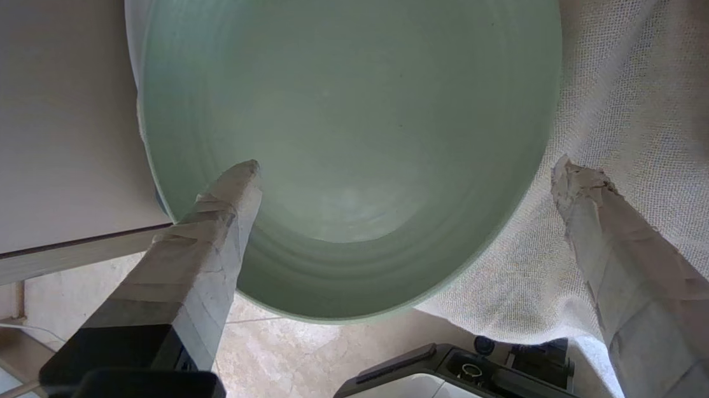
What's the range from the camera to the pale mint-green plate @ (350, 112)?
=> 17.5 centimeters
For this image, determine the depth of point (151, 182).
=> 26.8 centimeters
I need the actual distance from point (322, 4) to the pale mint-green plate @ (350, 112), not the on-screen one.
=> 4.8 centimeters
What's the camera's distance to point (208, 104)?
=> 20.7 centimeters
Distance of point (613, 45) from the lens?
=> 12.1 centimeters
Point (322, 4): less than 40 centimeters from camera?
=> yes
